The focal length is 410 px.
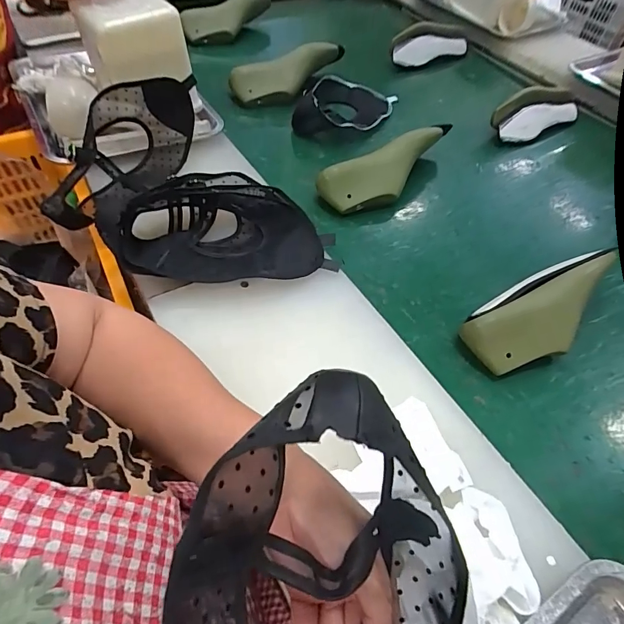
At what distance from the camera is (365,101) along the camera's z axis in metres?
0.97

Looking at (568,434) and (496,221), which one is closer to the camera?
(568,434)

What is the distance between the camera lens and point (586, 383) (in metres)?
0.55

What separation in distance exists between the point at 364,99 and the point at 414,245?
48.3cm

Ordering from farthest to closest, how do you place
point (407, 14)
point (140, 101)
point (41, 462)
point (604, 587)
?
point (407, 14) > point (140, 101) > point (604, 587) > point (41, 462)

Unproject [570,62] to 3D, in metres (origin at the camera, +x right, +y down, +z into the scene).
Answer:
(0.670, -0.645, 1.075)

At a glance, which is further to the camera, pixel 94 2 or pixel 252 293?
pixel 94 2

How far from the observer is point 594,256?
587 millimetres

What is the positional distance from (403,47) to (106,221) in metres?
0.93

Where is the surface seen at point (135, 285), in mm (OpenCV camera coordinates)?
(-215, -32, 505)

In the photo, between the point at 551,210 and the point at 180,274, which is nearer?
the point at 180,274

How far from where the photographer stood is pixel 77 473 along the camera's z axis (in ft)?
0.73

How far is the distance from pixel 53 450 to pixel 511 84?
131.2cm

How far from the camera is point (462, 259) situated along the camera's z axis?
0.68 meters

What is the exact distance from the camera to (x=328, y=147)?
0.86 m

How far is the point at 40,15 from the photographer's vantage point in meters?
1.03

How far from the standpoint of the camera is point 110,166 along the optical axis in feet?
2.17

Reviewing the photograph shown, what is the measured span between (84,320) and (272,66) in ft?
2.71

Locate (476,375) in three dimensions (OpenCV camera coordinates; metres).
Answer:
(0.215, 0.083, 0.545)

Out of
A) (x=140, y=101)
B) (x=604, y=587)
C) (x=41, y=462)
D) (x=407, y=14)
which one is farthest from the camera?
(x=407, y=14)

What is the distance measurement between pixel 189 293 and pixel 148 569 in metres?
0.35

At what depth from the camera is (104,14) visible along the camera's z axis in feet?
2.08

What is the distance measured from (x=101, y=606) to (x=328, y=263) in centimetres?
44.2
